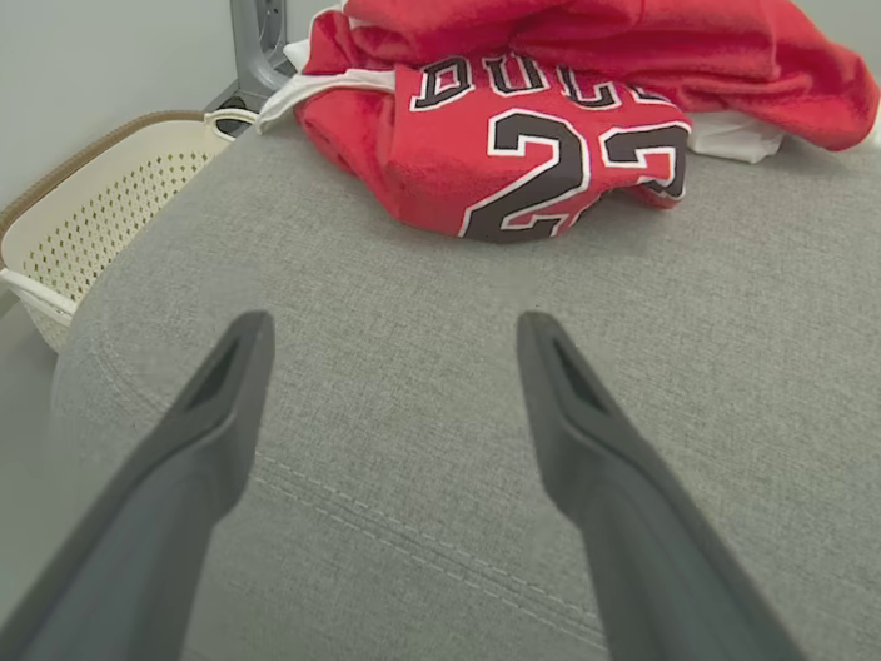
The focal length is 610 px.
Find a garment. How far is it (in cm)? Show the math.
Location: (562, 66)
Edges: (300, 123), (788, 1)
Apparent span = sqrt((788 - 300)^2 + (123 - 1)^2) = 503 px
Actual span: about 24.3 cm
Depth = focal length * actual span / apparent span = 610 * 24.3 / 503 = 29.5 cm
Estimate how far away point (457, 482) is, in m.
0.216
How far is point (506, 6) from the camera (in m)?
0.256
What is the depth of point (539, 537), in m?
0.207
